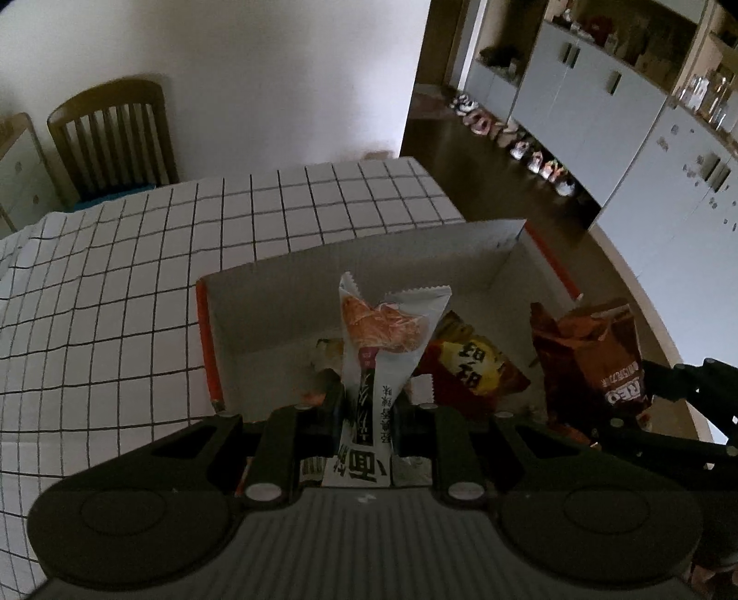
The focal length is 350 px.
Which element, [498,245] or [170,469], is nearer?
[170,469]

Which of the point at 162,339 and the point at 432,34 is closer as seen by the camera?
the point at 162,339

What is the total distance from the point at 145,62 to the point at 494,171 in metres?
1.850

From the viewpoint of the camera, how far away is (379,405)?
0.404 ft

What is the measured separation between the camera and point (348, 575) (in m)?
0.039

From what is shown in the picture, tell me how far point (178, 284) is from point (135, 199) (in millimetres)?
190

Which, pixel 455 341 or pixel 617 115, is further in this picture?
pixel 617 115

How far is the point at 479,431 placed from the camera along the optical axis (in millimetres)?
91

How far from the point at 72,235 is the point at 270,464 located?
495 mm

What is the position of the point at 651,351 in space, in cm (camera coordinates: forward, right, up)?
(124.1, 138.7, -20.9)

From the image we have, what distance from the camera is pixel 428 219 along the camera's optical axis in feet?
1.364

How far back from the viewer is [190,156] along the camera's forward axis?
3.112 ft

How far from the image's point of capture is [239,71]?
0.774m

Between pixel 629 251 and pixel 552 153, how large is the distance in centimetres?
78.8

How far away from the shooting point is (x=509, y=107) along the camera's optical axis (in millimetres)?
1979

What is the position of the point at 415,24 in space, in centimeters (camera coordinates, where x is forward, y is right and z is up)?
(77.9, 15.0, 86.2)

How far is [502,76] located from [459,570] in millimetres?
2717

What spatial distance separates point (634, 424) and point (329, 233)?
1.130 feet

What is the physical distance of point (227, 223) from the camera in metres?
0.377

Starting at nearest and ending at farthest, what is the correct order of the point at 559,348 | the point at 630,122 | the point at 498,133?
the point at 559,348 → the point at 630,122 → the point at 498,133

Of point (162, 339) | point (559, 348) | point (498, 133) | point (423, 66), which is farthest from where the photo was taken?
point (423, 66)

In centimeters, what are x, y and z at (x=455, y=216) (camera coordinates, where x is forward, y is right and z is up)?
(42.3, 11.5, 11.8)

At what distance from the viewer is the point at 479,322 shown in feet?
1.096
